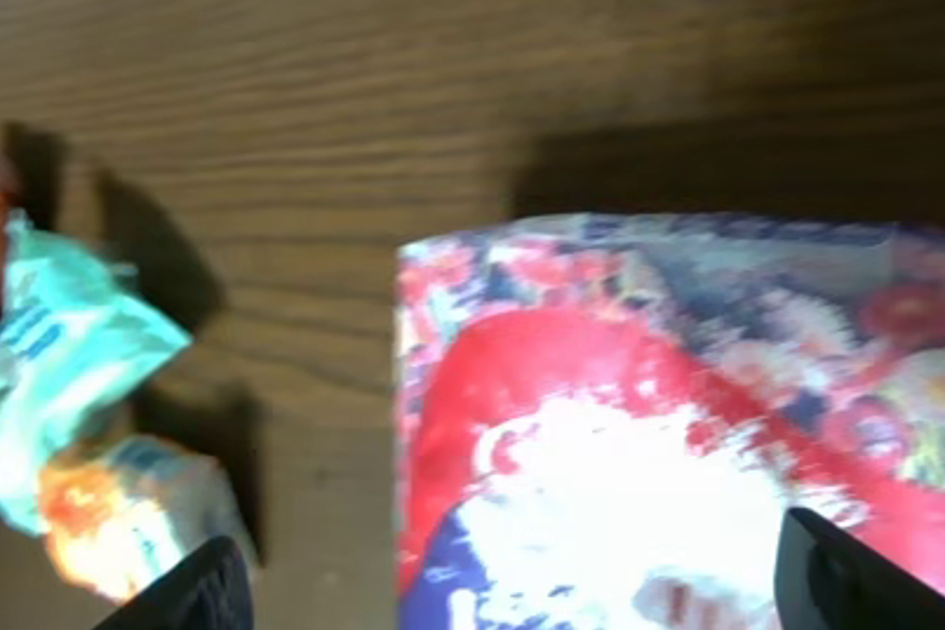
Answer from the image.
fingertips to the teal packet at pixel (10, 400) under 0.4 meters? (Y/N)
Y.
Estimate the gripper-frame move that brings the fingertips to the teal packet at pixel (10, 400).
0.170 meters to the left; 0.068 meters down; 0.156 meters forward.
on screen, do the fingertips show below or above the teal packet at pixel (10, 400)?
Below.
